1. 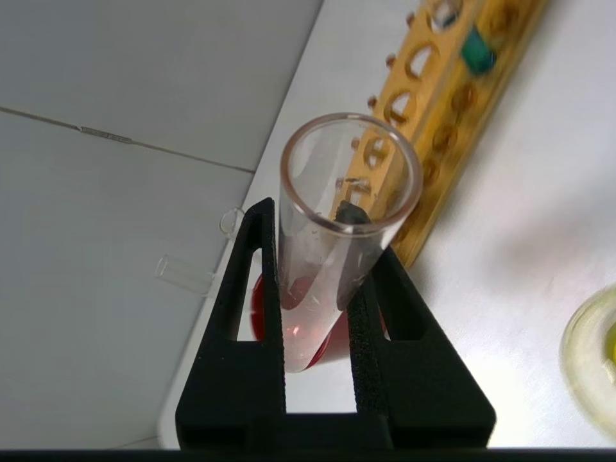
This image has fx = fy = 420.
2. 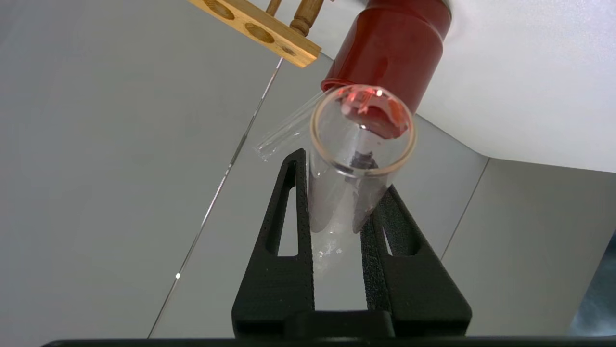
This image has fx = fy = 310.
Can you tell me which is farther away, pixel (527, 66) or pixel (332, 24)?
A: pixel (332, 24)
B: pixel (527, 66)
A: pixel (332, 24)
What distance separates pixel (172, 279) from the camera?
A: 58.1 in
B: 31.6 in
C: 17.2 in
C: 17.2 in
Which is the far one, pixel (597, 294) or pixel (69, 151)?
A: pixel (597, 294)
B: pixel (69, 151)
A: pixel (597, 294)
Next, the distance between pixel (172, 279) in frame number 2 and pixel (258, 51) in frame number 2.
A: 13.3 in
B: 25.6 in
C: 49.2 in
A: 13.3 in
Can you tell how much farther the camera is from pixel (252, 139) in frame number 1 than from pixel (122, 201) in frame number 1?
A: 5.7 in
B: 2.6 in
B: 2.6 in
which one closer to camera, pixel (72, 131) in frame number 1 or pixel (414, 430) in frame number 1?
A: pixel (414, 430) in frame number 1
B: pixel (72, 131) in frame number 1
A: pixel (414, 430) in frame number 1
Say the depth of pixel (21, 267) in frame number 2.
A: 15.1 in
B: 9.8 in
A: 15.1 in
